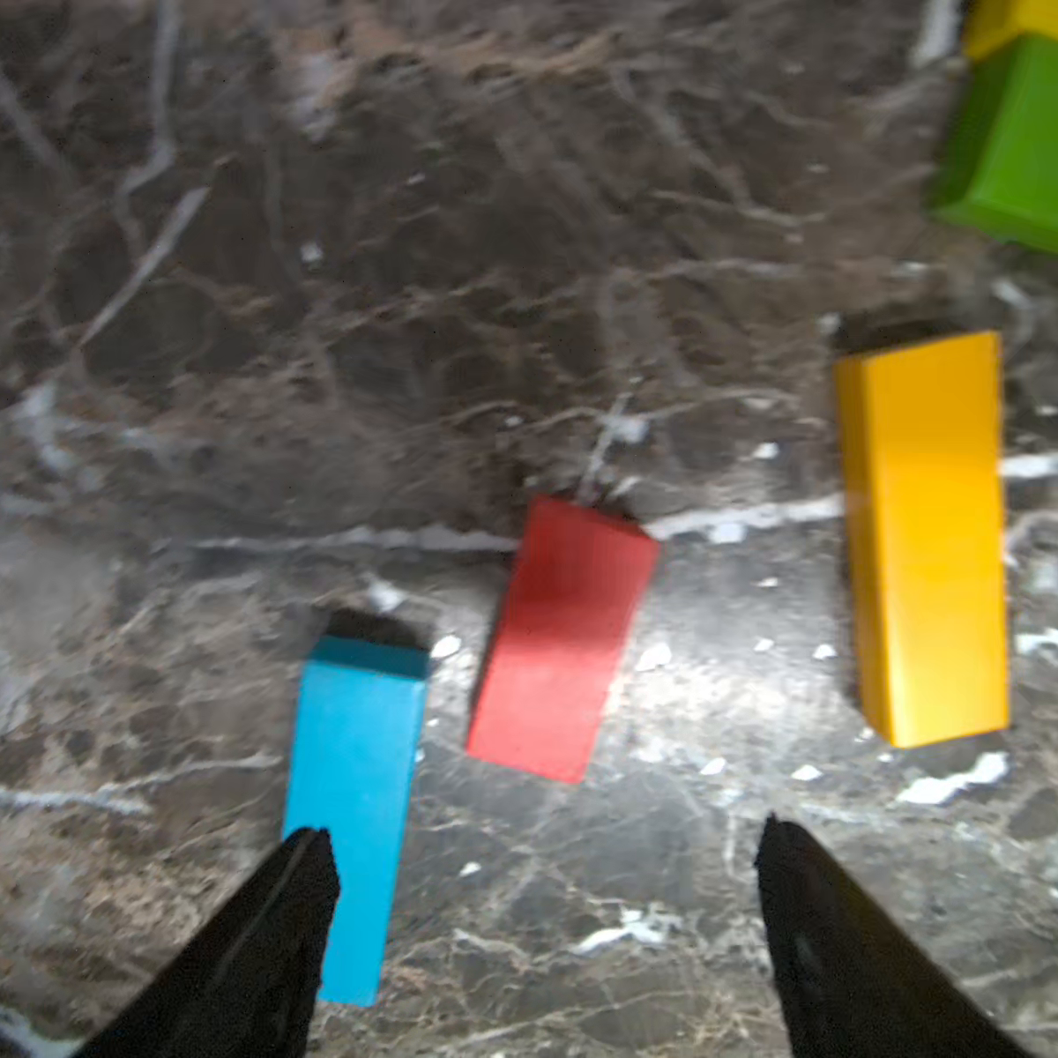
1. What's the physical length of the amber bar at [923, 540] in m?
I make the amber bar at [923, 540] about 0.090 metres.
